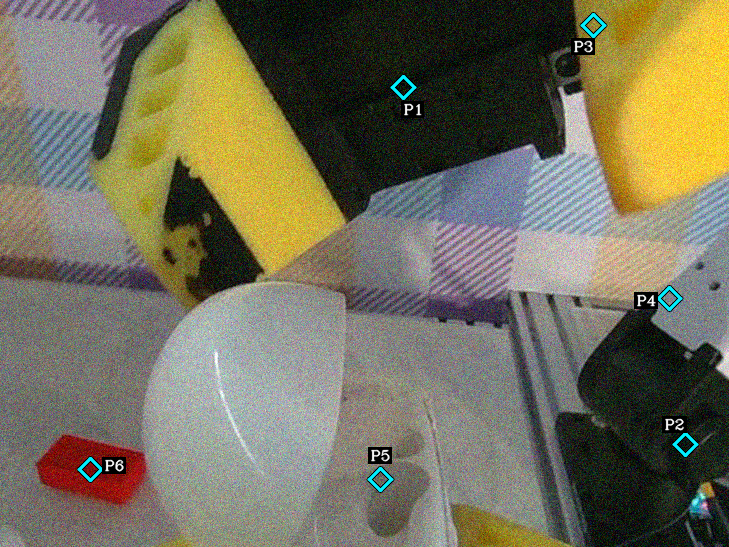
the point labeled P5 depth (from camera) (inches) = 2.7
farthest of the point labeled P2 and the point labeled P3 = point labeled P2
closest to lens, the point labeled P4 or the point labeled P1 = point labeled P1
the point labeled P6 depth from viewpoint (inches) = 16.7
